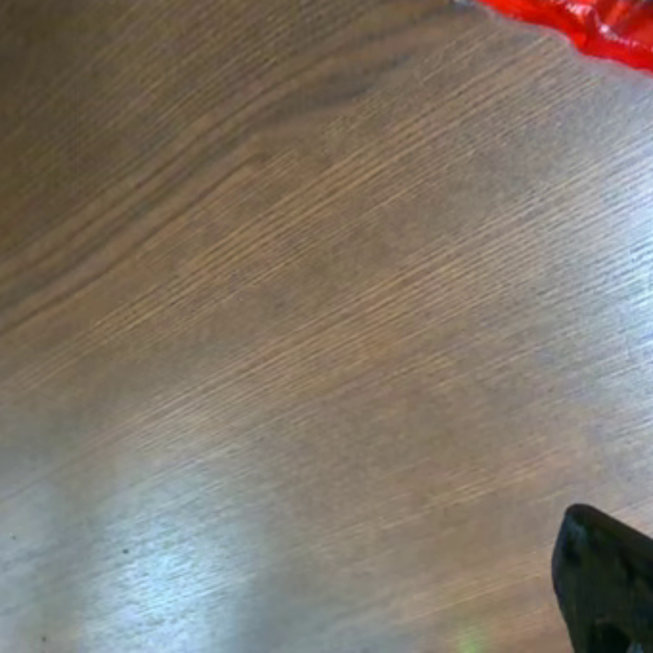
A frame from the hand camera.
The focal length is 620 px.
In the wrist view, how should the gripper be shifted to sit in line with the red packet at x=644, y=10, in cm?
Answer: Aiming the tool tip at the red packet at x=644, y=10 without moving forward requires 9.1 centimetres right and 7.4 centimetres up.
